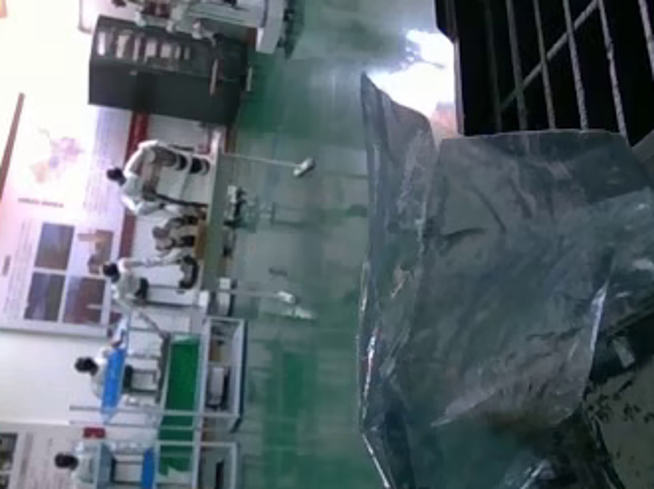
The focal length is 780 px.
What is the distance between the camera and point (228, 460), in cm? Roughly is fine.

~636cm

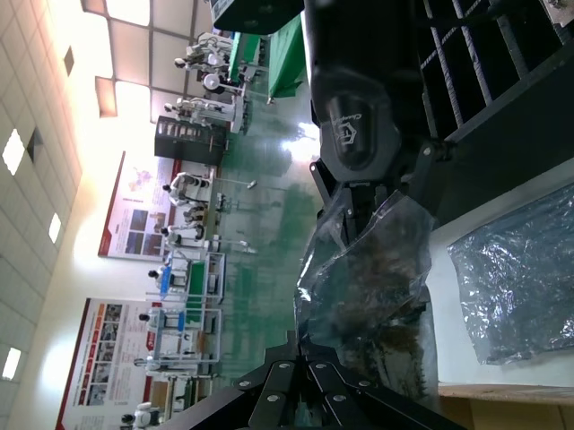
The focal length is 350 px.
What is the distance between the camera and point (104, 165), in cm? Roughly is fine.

~744cm

